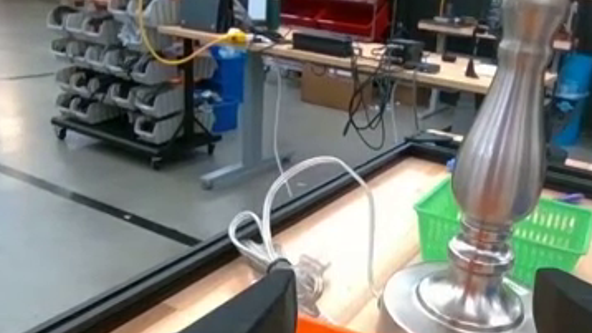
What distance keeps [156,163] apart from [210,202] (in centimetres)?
54.7

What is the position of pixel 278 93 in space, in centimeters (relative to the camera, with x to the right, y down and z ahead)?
(-9.5, -45.1, 345.6)

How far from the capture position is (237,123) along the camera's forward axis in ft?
10.816

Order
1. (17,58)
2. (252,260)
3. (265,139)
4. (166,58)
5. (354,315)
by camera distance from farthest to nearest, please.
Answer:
(17,58) > (265,139) > (166,58) > (252,260) > (354,315)

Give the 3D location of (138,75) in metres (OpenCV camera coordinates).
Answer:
(-0.734, -0.425, 2.701)

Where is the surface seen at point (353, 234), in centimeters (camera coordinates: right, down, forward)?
(5.8, 6.8, 53.3)

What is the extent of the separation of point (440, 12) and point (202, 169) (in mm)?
2936

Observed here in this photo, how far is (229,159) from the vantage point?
2959 mm

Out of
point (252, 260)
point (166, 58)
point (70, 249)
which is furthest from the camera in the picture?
point (166, 58)

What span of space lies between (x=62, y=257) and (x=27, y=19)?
4346mm

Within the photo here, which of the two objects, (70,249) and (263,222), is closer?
(263,222)

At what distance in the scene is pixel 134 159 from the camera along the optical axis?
9.386 ft

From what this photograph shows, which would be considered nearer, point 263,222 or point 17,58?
point 263,222

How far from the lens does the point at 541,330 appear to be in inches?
3.77

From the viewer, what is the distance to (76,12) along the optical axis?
9.686 ft

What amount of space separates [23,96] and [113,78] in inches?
45.71

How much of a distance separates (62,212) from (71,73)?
1.071 metres

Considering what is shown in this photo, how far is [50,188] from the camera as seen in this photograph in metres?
2.471

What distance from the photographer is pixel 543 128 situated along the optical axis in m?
0.316

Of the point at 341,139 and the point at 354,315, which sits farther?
the point at 341,139

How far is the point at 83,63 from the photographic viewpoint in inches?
115.20

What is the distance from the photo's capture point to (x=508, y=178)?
0.314 m

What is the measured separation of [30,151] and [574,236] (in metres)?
2.867
